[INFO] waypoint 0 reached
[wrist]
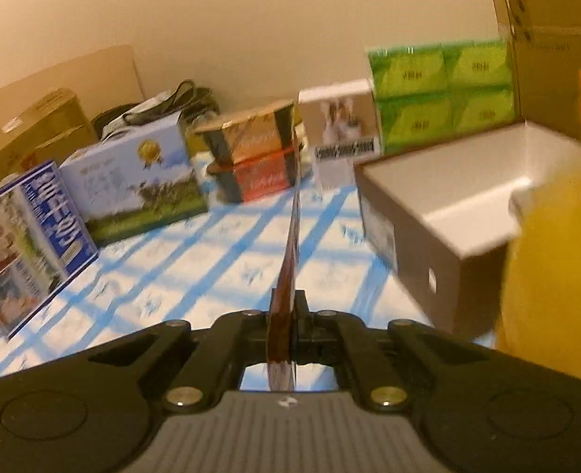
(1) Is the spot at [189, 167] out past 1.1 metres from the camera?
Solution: No.
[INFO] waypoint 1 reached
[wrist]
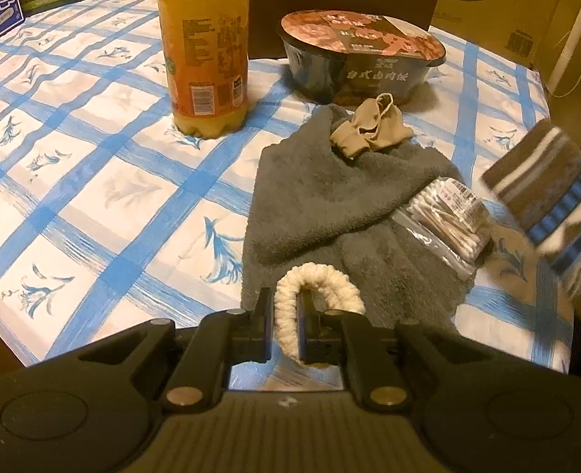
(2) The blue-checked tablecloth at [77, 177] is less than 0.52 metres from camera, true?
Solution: Yes.
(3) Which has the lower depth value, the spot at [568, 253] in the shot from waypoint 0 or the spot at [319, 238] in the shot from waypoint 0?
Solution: The spot at [568, 253] in the shot from waypoint 0.
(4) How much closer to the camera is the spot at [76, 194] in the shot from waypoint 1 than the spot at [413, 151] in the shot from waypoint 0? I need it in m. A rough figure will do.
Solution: 0.17 metres.
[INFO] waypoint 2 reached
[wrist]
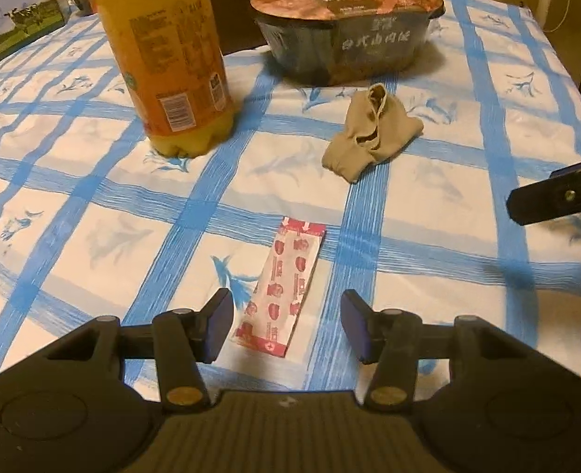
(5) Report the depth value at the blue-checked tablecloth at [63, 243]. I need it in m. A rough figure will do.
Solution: About 0.24 metres.
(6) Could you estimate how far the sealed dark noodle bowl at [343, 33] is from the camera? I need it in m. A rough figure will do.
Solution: About 0.26 metres.
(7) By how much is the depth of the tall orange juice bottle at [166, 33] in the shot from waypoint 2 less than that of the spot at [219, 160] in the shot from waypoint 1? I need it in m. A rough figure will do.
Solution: 0.13 metres.
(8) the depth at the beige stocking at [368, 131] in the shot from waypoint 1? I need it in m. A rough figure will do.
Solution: About 0.34 metres.
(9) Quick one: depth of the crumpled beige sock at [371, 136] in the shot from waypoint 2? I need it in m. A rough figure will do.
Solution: About 0.26 metres.
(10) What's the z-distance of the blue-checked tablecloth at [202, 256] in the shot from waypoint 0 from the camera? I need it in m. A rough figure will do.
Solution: About 0.56 metres.
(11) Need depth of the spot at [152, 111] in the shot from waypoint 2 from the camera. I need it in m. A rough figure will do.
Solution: About 0.25 metres.
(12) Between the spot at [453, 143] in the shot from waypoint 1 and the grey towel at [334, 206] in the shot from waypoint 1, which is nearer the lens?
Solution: The grey towel at [334, 206] in the shot from waypoint 1.
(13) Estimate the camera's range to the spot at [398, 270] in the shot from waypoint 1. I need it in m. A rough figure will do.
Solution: About 0.22 metres.
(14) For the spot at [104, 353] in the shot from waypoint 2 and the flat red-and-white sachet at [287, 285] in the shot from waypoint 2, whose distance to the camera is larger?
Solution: The flat red-and-white sachet at [287, 285] in the shot from waypoint 2.
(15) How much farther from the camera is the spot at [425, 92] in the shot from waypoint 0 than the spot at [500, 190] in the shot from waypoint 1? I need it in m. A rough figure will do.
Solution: 0.30 metres.
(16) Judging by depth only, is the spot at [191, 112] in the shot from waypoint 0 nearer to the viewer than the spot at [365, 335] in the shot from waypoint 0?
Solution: No.
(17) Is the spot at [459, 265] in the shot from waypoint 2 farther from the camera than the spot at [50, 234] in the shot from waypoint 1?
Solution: No.
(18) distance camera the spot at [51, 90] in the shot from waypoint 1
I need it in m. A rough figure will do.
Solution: About 0.38 metres.
